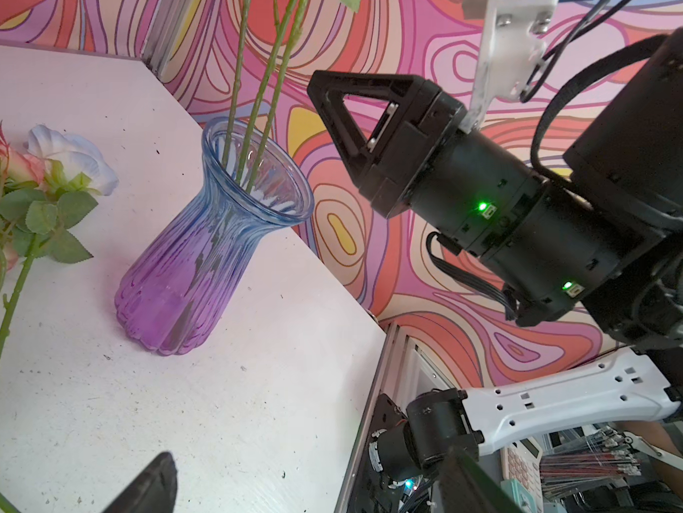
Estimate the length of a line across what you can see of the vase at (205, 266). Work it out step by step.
True size ≈ 22.7 cm
Edges: (158, 353), (274, 141)
Apparent size = √((274 - 158)² + (353 - 141)²) = 242 px
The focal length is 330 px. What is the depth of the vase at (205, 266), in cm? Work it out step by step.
Distance from the camera = focal length · true size / apparent size = 330 · 22.7 / 242 = 31.0 cm
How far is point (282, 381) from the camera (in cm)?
44.9
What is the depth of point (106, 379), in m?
0.315
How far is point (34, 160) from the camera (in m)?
0.329
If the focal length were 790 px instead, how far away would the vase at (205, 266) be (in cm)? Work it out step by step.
Distance from the camera = focal length · true size / apparent size = 790 · 22.7 / 242 = 74.1 cm
